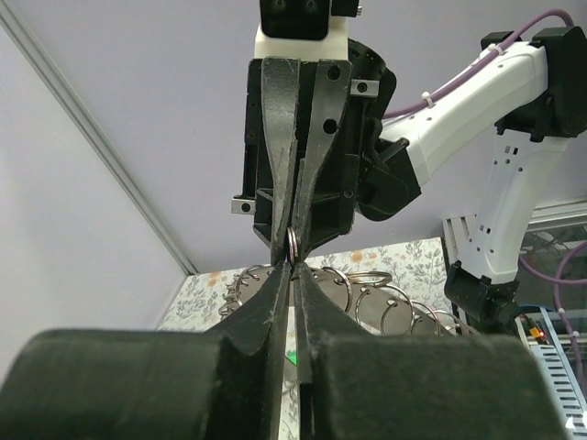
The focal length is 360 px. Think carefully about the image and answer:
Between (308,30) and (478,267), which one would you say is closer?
(308,30)

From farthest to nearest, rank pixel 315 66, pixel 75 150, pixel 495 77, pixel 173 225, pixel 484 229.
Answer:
pixel 173 225, pixel 75 150, pixel 484 229, pixel 495 77, pixel 315 66

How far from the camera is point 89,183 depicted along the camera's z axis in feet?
2.75

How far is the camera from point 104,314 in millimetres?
812

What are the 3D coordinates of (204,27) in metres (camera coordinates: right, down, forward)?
(-0.173, -0.376, 0.671)

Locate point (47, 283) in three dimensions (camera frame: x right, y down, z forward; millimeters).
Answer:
(-500, 118, 709)

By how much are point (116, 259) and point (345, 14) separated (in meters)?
0.84

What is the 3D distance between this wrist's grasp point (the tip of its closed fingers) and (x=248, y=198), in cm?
8.9

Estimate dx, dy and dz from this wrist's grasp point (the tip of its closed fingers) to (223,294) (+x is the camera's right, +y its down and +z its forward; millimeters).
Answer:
(-183, 161, 767)

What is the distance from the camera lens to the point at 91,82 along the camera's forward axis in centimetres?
78.7

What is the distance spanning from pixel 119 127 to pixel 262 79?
77.9cm

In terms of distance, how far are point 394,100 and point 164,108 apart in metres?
0.50

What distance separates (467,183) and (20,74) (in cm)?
97.1

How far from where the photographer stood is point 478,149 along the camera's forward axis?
71.4 centimetres

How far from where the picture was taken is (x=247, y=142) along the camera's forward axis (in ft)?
0.70

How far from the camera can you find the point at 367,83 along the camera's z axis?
0.21 metres

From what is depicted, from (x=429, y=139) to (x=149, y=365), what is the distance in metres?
0.34

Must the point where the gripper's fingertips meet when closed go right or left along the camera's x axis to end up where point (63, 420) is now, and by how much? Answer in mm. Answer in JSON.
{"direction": "left", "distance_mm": 16}

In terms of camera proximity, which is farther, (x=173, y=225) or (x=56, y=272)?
(x=173, y=225)

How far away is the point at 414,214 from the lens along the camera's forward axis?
2.734 feet

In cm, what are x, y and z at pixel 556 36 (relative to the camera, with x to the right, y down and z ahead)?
(24.3, -17.6, 32.9)

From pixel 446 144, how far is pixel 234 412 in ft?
1.13

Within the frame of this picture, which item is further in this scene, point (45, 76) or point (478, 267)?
point (45, 76)

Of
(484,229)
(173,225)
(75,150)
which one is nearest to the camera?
(484,229)

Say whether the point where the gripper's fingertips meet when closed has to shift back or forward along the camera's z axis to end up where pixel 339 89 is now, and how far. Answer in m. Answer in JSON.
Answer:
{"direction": "forward", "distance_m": 0.040}

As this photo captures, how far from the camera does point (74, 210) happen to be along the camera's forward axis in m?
0.79

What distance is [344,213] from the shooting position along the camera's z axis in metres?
0.21
